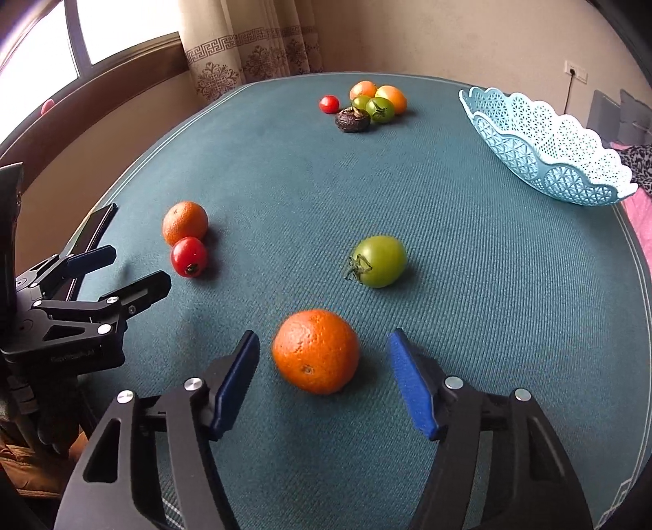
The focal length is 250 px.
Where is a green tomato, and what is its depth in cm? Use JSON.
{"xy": [382, 261], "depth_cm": 12.4}
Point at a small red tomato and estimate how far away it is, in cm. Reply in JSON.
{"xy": [329, 104], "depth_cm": 28.0}
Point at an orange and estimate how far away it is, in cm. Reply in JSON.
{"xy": [316, 351], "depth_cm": 9.5}
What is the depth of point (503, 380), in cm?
9.7
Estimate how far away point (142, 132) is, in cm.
45.7
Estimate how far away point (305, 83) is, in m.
0.422
